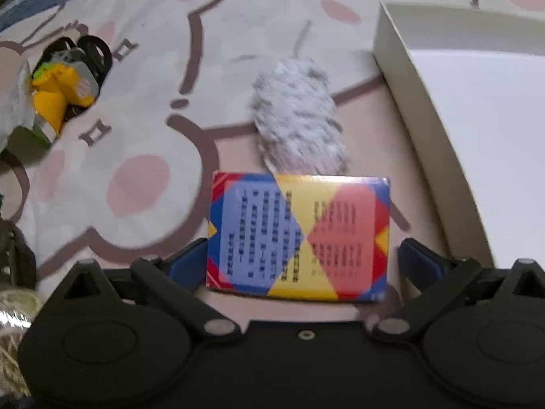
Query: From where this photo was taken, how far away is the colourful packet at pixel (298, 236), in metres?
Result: 0.123 metres
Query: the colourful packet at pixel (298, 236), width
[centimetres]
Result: 5.5 centimetres
